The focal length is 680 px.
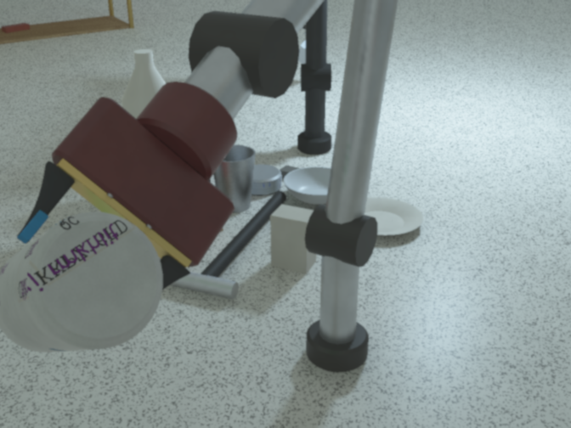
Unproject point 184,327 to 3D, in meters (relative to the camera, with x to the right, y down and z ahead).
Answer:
(-0.142, 0.160, 0.948)

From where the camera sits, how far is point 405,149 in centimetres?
154.3

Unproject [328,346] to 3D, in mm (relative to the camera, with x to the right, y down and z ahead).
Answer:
(54, 168, 855)

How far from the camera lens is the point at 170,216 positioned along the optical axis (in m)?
0.469

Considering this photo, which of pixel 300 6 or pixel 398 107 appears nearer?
pixel 300 6

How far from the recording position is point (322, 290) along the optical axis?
841 mm

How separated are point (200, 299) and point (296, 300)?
0.468 ft

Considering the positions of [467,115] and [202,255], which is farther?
[467,115]

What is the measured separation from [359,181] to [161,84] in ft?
1.573

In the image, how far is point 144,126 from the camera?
472mm

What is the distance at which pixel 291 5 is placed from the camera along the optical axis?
0.553m

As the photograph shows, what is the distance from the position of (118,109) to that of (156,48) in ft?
6.775

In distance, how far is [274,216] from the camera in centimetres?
104.9

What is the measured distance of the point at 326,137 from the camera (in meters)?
1.514

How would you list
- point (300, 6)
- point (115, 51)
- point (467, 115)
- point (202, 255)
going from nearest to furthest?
1. point (202, 255)
2. point (300, 6)
3. point (467, 115)
4. point (115, 51)

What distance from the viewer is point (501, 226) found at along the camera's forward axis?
1.215 metres

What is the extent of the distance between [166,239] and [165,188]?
37mm

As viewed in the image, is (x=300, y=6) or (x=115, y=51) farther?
(x=115, y=51)

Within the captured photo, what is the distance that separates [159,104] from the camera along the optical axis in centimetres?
47.5

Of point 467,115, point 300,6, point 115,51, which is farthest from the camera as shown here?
point 115,51

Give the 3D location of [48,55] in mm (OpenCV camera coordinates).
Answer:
(-835, -559, 2355)

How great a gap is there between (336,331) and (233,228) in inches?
16.09

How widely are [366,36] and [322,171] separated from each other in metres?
0.639
